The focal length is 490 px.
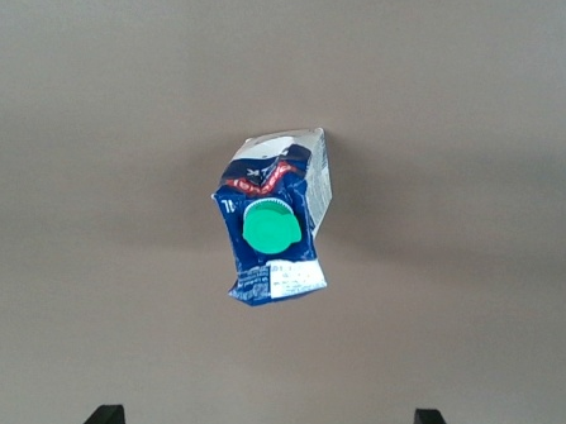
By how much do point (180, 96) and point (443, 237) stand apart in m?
0.289

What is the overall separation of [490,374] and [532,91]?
30.7 cm

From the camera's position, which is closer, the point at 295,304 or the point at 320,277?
the point at 320,277

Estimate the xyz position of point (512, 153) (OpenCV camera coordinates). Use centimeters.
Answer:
(21.5, -5.4, 45.1)

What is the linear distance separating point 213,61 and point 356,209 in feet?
0.630

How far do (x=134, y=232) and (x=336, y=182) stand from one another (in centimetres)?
21.5

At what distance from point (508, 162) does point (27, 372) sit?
59.0 cm

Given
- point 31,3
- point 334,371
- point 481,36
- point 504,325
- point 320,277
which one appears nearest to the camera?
point 320,277

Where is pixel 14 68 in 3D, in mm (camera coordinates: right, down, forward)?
(-249, -132, 473)

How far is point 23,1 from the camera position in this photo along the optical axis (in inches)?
17.84

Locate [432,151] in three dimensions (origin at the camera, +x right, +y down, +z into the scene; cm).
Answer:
(14.0, -5.7, 45.8)

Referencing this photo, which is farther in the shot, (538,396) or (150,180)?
(538,396)

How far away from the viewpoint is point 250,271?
1.001 feet

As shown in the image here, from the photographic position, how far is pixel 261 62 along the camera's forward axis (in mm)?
449

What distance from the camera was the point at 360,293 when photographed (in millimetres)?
514

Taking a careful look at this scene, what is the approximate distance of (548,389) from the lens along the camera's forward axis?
529mm

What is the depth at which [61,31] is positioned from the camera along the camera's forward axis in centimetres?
45.8

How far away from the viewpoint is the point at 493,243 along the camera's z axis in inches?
18.93

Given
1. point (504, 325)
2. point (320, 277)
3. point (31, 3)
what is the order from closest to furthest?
point (320, 277) < point (31, 3) < point (504, 325)

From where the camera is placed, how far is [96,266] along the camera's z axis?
53.4 centimetres

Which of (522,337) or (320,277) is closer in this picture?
(320,277)

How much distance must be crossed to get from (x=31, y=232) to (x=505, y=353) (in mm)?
530

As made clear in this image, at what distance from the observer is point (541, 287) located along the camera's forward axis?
491 mm
